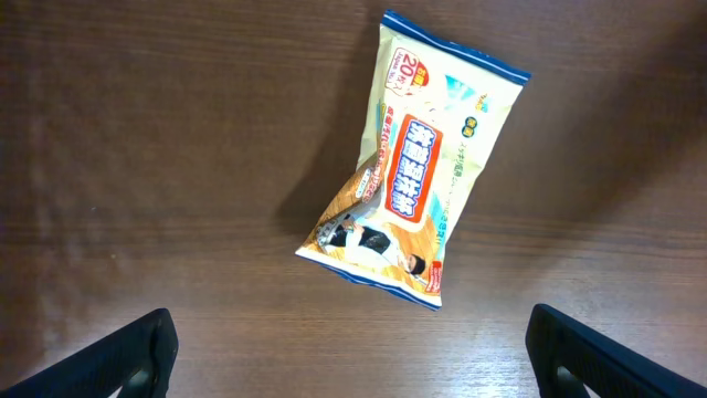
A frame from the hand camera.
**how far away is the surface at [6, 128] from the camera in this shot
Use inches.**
The depth is 11.8 in.

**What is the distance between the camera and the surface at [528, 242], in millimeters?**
350 mm.

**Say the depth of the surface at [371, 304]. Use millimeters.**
Around 342 mm.

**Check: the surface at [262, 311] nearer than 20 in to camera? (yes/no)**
yes

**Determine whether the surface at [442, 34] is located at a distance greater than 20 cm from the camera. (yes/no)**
yes

